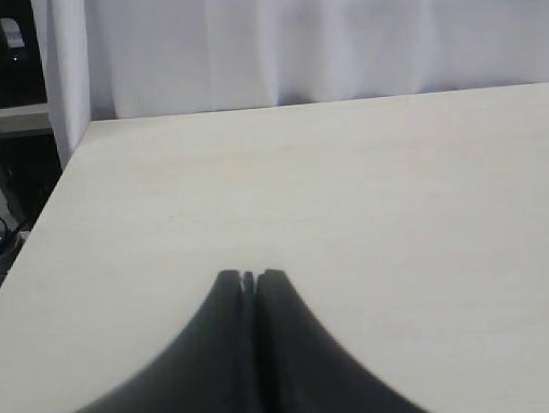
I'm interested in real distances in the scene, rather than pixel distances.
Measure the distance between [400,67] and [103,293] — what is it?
446mm

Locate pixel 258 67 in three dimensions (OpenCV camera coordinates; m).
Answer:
(-0.019, -0.172, 0.650)

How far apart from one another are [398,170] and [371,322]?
0.206 m

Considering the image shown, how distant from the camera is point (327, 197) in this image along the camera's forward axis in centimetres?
49.6

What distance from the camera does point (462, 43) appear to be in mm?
641

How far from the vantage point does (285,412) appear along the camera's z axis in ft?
0.217

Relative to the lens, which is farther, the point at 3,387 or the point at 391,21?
the point at 391,21

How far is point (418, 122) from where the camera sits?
605mm

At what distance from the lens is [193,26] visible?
2.036 feet

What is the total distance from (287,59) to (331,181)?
20.7cm

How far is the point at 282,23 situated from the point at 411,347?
42.4 centimetres

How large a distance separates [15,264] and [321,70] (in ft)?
1.333

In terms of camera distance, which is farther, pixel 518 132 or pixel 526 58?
pixel 526 58

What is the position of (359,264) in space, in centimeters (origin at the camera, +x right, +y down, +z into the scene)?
(6.5, 4.5, 41.4)

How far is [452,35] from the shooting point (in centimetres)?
63.6

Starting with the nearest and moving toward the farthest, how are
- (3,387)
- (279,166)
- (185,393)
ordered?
(185,393)
(3,387)
(279,166)

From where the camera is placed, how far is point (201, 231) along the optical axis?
1.549ft

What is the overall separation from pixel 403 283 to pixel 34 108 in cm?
61.7

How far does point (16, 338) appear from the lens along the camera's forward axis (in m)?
0.385

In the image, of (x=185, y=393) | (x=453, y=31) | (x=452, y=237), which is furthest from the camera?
(x=453, y=31)

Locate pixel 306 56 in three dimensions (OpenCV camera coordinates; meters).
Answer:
(0.039, -0.184, 0.647)

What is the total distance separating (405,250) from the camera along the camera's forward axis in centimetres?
42.3

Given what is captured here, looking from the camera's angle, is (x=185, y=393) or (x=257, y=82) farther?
(x=257, y=82)
